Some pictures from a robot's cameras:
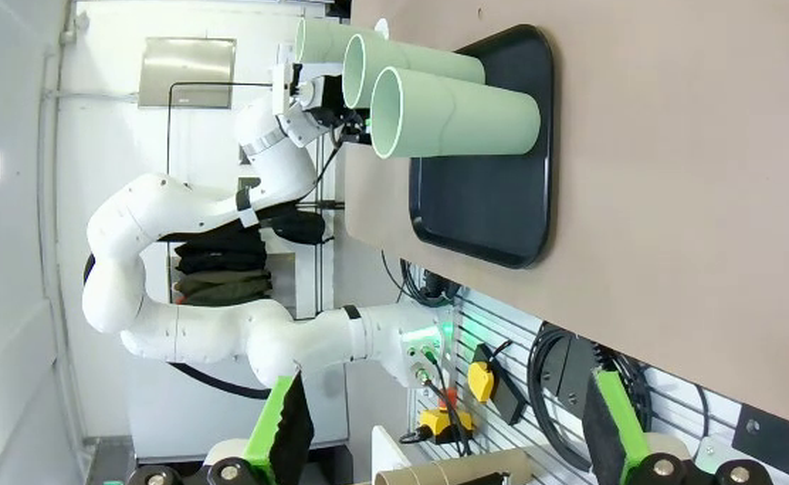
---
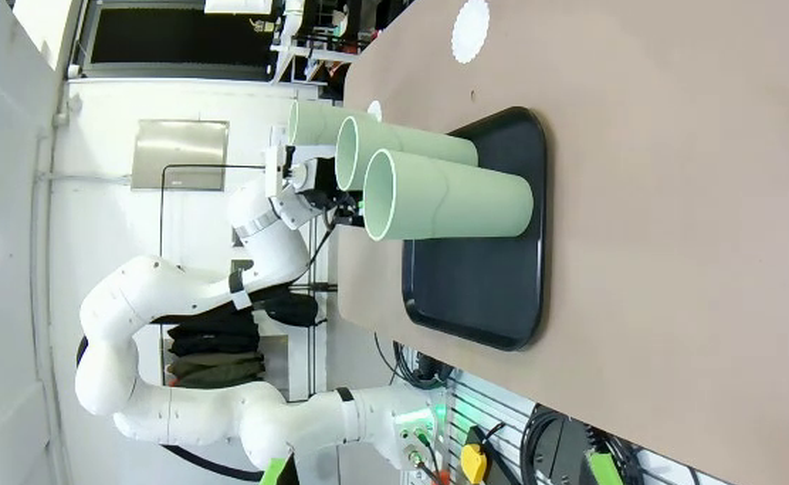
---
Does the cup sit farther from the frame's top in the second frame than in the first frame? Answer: yes
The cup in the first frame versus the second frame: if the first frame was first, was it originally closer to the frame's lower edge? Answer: no
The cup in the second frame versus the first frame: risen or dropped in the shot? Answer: dropped
